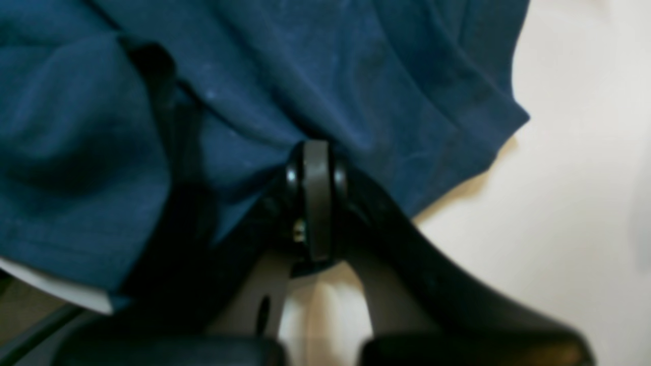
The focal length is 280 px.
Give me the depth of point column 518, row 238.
12.3 cm
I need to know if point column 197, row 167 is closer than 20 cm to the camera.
yes
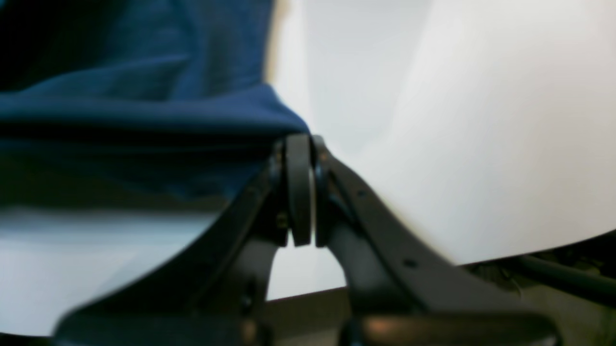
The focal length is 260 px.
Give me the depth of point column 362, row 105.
20.1 cm
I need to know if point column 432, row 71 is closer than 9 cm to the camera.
no
